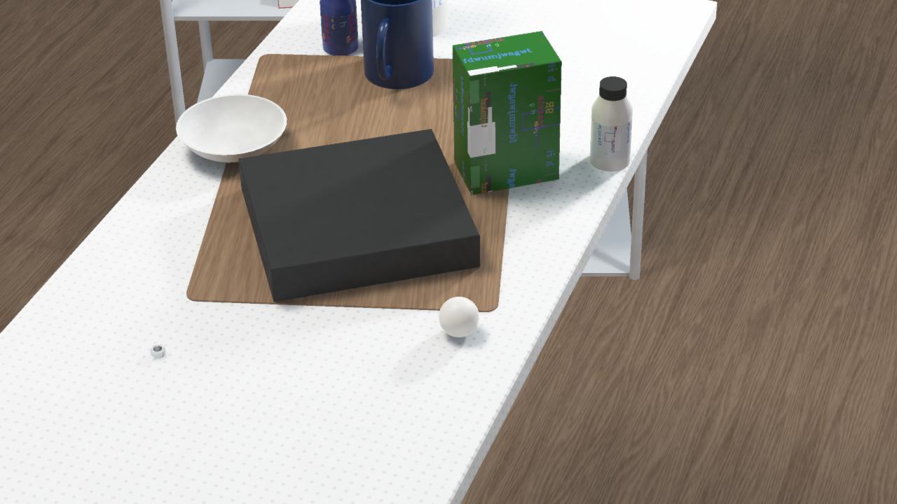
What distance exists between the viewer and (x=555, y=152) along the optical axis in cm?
197.3

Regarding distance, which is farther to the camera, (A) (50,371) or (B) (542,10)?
(B) (542,10)

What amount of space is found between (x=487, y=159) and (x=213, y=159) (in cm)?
30.7

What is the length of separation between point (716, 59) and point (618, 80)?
6.739ft

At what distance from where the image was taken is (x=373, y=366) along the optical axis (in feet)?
5.762

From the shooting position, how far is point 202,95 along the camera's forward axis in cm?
336.8

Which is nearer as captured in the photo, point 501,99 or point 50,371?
point 50,371

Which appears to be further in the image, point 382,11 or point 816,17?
point 816,17

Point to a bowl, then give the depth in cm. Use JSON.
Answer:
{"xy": [231, 127], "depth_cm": 208.4}

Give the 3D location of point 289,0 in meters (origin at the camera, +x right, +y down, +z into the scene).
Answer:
(-0.268, -0.426, 3.066)

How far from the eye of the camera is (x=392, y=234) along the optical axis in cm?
185.2

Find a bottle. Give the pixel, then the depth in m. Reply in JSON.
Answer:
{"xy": [611, 126], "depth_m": 1.975}

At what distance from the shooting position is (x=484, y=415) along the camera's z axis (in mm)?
1698

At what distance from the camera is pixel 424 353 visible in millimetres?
1771

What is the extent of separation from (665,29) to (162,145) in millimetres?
1721

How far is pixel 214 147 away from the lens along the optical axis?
2052mm

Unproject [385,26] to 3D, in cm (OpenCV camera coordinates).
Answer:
(-7.2, -25.9, 208.0)

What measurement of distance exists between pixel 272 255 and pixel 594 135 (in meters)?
0.399

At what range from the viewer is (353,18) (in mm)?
2194
